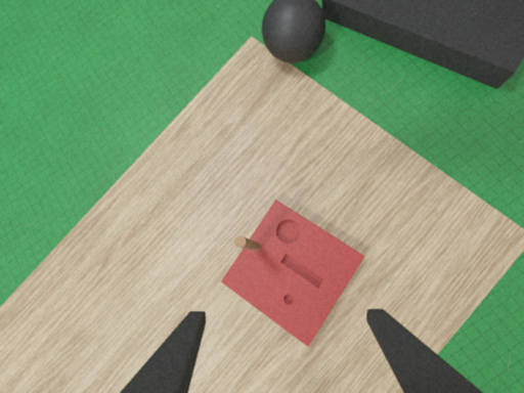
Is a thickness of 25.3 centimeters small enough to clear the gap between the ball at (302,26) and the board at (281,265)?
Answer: No.
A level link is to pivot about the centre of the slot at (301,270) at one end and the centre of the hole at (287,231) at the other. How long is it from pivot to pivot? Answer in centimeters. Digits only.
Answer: 3.4
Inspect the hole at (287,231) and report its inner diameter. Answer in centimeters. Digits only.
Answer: 2.0
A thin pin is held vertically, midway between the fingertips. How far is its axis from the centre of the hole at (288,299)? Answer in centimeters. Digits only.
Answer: 1.1
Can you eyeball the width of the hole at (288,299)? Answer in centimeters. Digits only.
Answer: 0.8
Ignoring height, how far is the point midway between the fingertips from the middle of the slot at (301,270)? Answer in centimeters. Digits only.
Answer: 1.5
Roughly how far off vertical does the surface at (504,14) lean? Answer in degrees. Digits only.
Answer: 90
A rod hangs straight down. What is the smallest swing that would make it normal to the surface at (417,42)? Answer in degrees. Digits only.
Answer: 90
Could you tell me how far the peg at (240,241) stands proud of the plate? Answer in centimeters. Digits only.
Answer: 6.6
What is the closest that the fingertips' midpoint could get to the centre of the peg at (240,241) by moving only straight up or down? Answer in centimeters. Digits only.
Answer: 4.9
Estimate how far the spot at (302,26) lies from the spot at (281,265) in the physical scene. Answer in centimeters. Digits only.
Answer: 19.6
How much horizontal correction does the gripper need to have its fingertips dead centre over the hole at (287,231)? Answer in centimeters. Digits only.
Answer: 4.8
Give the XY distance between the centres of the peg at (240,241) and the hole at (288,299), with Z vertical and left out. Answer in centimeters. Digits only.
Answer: 4.9
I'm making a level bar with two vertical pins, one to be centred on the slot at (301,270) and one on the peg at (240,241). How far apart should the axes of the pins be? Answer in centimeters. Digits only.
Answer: 4.1
